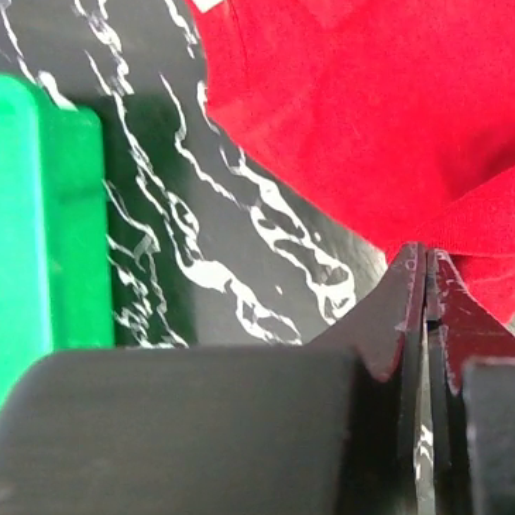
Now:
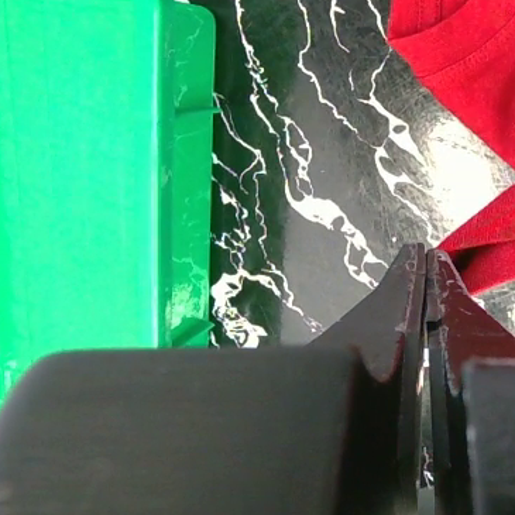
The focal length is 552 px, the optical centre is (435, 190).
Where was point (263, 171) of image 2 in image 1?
[156, 247]
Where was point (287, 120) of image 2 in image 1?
[172, 198]
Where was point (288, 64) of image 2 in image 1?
[168, 148]
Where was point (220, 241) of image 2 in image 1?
[123, 320]
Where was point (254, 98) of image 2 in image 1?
[141, 181]
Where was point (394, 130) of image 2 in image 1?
[266, 194]
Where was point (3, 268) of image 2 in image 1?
out of view
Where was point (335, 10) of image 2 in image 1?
[203, 99]
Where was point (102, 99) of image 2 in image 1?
[2, 204]
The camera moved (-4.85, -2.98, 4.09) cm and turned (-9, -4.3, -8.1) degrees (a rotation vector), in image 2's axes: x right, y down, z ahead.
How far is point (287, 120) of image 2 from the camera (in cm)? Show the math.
In image 1: (172, 198)
Lens distortion: small
Without the rotation = (172, 198) rotated by (9, 4.3, 8.1) degrees = (225, 78)
Shift in x = 225 - 287 = -62 px
Pixels from centre = 225 - 435 = -210 px
Depth = (focal length * move right - pixels from centre * move ahead) / shift = (552 * (-4.85) - (-210) * 4.09) / (-62) = (-2677.2 - (-858.9)) / (-62) = -1818.3 / (-62) = 29.3 cm
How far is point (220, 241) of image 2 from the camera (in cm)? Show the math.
In image 1: (123, 320)
Lens distortion: small
Without the rotation = (123, 320) rotated by (9, 4.3, 8.1) degrees = (172, 189)
Shift in y = 189 - 241 = -52 px
Pixels from centre = 189 - 190 = -1 px
Depth = (focal length * move down - pixels from centre * move ahead) / shift = (552 * (-2.98) - (-1) * 4.09) / (-52) = (-1644.96 - (-4.09)) / (-52) = -1640.87 / (-52) = 31.6 cm
